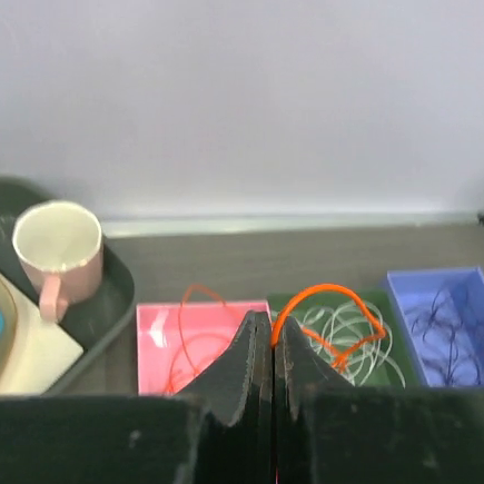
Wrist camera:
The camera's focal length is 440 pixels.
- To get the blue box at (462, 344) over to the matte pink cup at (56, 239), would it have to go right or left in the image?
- left
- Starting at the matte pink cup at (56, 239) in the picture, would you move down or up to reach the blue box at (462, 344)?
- down
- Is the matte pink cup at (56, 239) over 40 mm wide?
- yes
